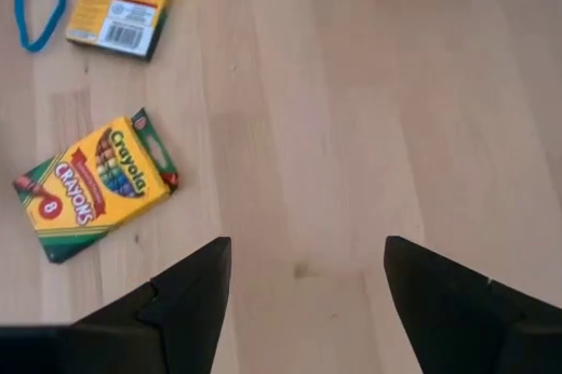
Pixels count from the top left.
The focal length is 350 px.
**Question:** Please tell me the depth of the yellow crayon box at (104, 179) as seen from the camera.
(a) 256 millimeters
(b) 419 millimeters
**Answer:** (a)

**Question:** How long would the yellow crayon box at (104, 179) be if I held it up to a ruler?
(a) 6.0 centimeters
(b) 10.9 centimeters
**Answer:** (b)

